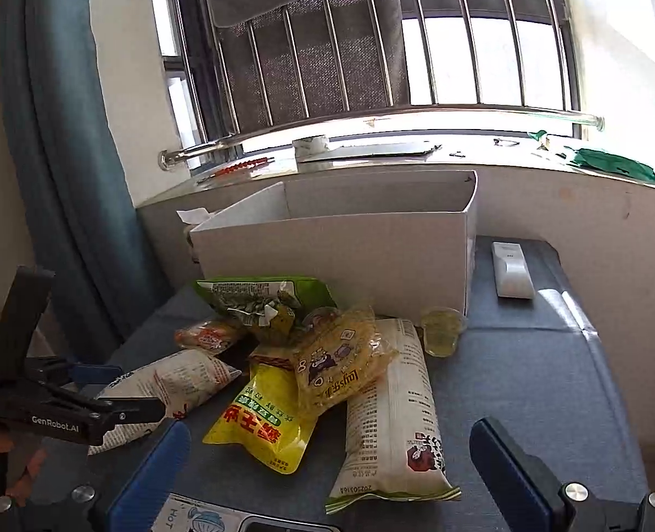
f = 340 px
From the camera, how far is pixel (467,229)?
27.2 centimetres.
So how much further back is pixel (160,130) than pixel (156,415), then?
66.4 centimetres.
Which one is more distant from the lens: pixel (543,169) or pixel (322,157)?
Pixel (322,157).
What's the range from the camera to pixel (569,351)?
25.3 centimetres.
